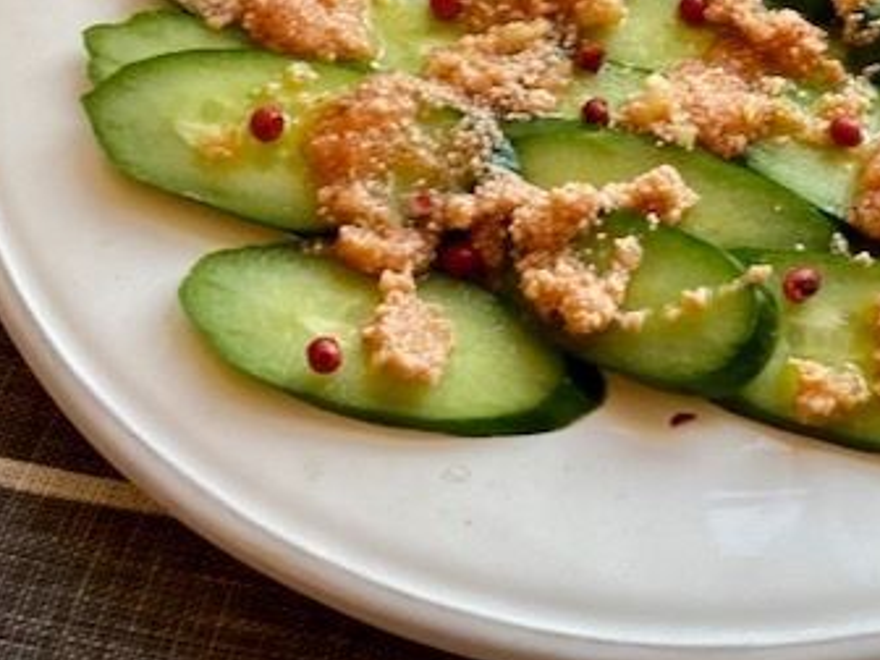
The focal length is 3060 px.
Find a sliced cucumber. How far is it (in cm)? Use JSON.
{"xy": [339, 305], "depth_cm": 49.6}
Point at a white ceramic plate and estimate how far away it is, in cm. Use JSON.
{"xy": [724, 483], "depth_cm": 48.6}
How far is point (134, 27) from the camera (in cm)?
52.7
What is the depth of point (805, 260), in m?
0.505
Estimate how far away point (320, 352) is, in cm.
48.5
